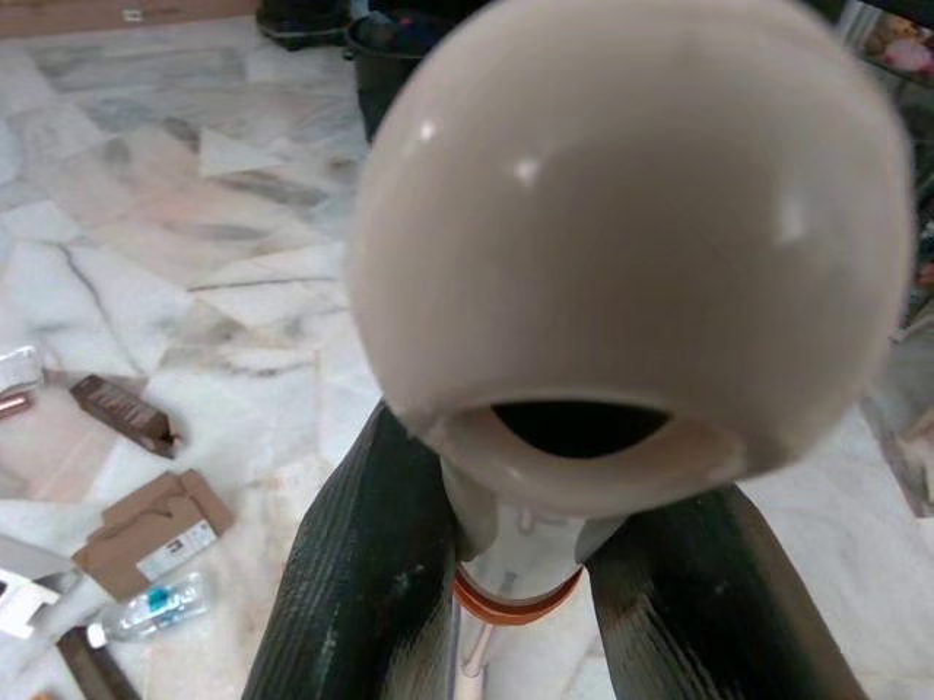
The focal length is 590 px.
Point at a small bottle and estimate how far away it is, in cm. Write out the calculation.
Position in the image: (177, 601)
Opposite edges: (140, 593), (155, 630)
Apparent size = √((155 − 140)² + (630 − 593)²) = 40 px
True size ≈ 4.7 cm
Distance from the camera = focal length × true size / apparent size = 590 × 4.7 / 40 = 69.3 cm
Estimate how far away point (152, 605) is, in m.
0.709
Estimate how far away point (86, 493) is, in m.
0.823
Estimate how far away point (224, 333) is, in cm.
103.3
